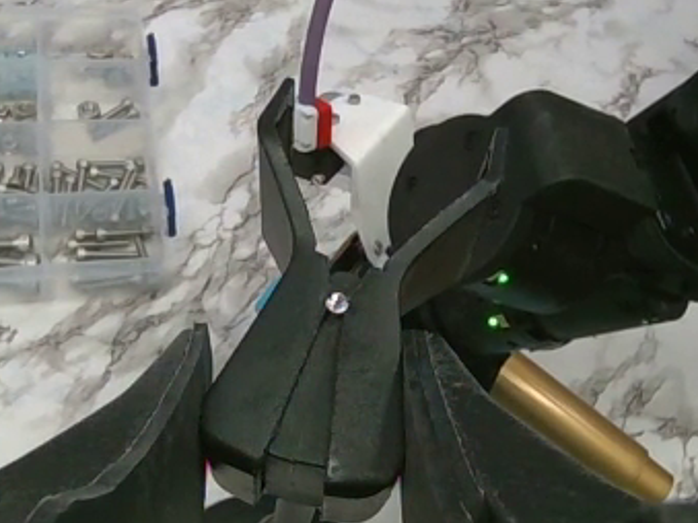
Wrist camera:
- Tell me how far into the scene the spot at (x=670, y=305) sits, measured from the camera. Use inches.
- roughly 11.6 in
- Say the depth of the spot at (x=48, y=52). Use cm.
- roughly 54.6 cm
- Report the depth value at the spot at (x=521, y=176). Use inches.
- roughly 9.4 in
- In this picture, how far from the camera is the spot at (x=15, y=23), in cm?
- roughly 55.7 cm
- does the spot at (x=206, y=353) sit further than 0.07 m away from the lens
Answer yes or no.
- yes
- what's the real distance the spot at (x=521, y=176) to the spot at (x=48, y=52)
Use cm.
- roughly 41.7 cm
